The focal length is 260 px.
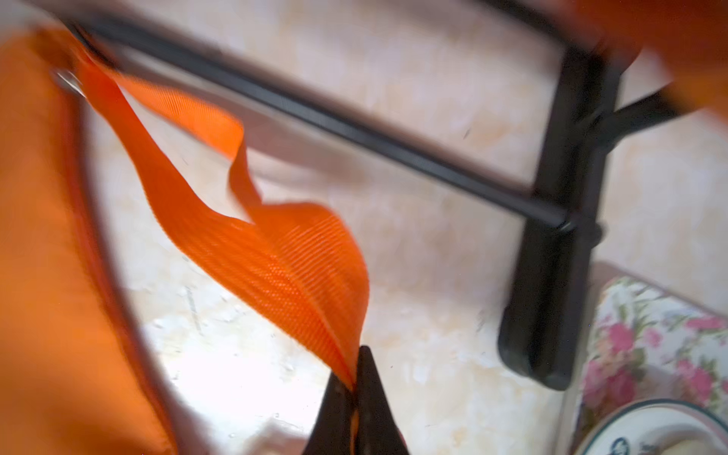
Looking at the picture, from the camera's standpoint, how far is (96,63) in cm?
18.7

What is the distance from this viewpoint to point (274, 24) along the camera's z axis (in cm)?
25.2

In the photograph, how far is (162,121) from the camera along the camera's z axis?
0.688 feet

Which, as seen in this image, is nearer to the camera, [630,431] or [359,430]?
[359,430]

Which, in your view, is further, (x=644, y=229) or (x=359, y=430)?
(x=644, y=229)

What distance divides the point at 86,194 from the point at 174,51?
122 mm

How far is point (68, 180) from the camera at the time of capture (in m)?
0.19

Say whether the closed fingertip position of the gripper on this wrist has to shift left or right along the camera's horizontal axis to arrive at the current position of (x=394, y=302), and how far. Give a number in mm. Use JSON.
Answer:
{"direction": "right", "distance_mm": 31}

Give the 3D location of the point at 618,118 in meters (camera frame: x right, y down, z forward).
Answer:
(0.231, -0.081, 0.222)

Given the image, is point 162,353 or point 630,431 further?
point 630,431

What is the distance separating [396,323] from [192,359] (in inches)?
6.44

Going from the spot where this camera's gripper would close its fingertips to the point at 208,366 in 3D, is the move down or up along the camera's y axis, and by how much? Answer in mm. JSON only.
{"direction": "down", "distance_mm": 55}

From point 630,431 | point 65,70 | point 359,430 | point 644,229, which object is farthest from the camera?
point 644,229

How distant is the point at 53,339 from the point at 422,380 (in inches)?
10.60

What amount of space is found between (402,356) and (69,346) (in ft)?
0.79

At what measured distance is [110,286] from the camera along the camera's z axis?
0.19m

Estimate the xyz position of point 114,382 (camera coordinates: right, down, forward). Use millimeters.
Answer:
(-164, 104, 174)

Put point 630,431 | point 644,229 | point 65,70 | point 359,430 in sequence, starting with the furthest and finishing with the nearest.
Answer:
point 644,229, point 630,431, point 65,70, point 359,430

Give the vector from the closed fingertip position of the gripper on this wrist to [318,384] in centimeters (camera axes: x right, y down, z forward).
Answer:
(-3.4, 7.4, 11.1)

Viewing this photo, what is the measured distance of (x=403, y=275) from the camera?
0.23m

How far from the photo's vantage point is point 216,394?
193mm

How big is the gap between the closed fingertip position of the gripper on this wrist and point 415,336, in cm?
14.6

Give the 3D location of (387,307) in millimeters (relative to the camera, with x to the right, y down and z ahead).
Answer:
(29, 72, 224)

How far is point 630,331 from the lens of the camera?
10.01 inches

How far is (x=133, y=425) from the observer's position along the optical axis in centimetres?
17.2

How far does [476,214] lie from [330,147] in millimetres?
154

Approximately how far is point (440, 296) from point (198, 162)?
23.6cm
